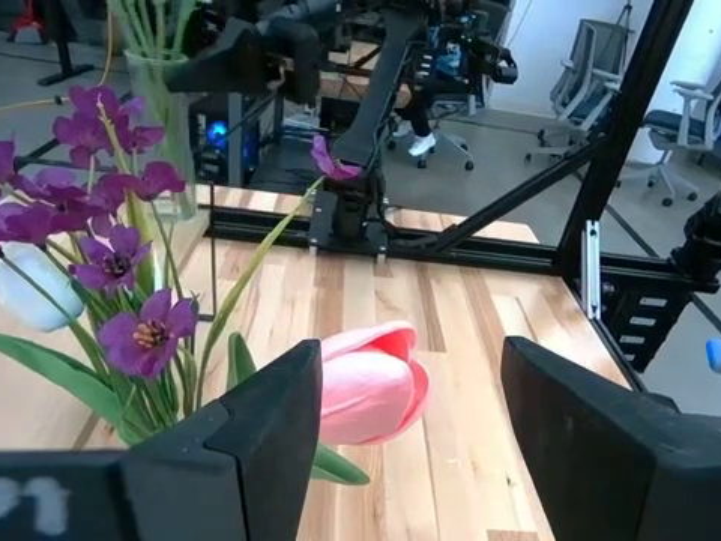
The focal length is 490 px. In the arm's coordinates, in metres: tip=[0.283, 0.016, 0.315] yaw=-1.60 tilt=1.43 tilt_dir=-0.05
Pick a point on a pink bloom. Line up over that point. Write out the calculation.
Pink bloom: pixel (368, 392)
Where the gripper would land: below the picture
Offset right in the picture ≈ -0.008 m
Offset up in the picture ≈ 0.020 m
Picture right, in the arm's axes = (cos(yaw), sin(yaw)) = (cos(-1.60), sin(-1.60)) = (-0.029, -1.000)
Picture up, in the arm's axes = (-sin(yaw), cos(yaw)) = (1.000, -0.029)
Move = offset right × picture right + offset up × picture up = -0.008 × (-0.029, -1.000) + 0.020 × (1.000, -0.029) = (0.020, 0.007) m
New position = tip + move = (0.283, 0.016) + (0.020, 0.007) = (0.303, 0.023) m
Length of the move = √(0.020² + 0.007²) = 0.021 m
Lined up already (within 0.02 m)? 0.021 ≥ 0.02, so no
